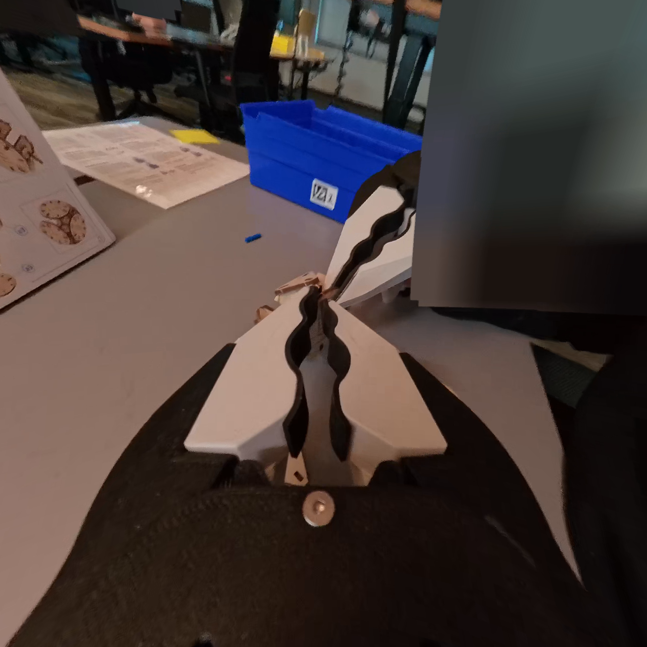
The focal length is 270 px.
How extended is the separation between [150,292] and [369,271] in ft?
0.671

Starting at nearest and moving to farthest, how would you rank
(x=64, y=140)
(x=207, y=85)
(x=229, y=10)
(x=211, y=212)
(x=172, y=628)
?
(x=172, y=628) → (x=211, y=212) → (x=64, y=140) → (x=207, y=85) → (x=229, y=10)

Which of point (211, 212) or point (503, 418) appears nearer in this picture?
point (503, 418)

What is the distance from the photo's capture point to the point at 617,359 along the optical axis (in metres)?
0.221

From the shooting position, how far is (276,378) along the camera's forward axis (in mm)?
83

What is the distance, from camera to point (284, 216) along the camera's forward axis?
39.6 cm

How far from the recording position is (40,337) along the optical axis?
0.646 feet

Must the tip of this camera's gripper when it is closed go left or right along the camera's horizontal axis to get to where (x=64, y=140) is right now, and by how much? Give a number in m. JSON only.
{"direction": "left", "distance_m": 0.397}

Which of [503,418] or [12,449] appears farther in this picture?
[503,418]

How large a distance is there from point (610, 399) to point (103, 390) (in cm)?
37.0

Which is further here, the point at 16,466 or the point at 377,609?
the point at 16,466

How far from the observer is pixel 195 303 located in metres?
0.249

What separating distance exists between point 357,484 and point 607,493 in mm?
162

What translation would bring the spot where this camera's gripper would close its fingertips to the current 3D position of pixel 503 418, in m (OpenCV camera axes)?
(0.153, 0.095, 0.078)

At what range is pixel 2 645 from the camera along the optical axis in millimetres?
107

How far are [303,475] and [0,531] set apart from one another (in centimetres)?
14.5

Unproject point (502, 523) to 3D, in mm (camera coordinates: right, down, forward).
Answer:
(34, 38, 52)

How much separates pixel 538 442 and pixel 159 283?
358 millimetres

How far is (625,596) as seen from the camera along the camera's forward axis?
145 mm

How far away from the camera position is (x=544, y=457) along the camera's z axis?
0.212m

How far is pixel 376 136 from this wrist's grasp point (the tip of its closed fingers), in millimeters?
478

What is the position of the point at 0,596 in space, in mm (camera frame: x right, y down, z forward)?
(-137, 116, 115)

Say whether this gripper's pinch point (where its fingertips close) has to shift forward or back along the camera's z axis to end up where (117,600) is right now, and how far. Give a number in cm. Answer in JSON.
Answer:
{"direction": "back", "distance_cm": 11.3}

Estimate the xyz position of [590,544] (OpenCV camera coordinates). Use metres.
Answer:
(0.162, 0.134, 0.165)

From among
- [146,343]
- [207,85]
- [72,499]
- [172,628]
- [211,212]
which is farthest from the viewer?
[207,85]

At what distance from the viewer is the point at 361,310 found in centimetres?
28.8

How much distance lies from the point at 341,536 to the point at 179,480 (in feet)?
0.117
